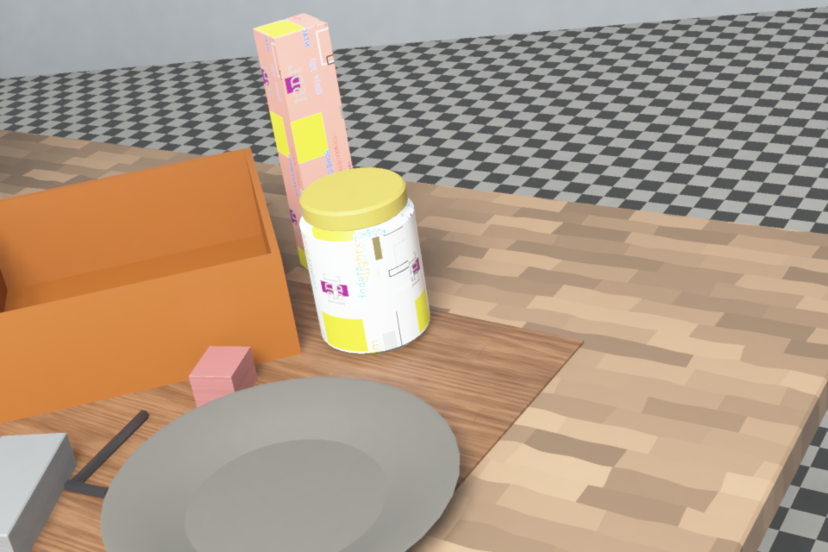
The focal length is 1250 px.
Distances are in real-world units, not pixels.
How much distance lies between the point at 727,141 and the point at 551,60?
745 mm

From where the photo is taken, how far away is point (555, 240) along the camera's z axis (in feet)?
3.322

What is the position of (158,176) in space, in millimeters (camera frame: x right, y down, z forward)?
(-213, -83, 1041)

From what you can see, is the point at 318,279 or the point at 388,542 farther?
the point at 318,279

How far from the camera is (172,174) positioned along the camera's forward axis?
1.043m

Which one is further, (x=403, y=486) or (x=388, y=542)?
(x=403, y=486)

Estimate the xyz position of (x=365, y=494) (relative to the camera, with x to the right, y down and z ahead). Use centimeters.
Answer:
(-2.9, 13.1, 74.8)

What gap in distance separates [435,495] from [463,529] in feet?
0.084

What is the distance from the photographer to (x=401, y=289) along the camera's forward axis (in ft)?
2.854

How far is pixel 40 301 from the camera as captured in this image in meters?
1.030

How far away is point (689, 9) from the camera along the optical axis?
349.9cm

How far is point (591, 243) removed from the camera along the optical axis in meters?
0.999

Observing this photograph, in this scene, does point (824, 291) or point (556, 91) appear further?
point (556, 91)

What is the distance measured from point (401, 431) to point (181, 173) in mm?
369

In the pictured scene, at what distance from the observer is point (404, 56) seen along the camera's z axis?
3.560m

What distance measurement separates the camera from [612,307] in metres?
0.909
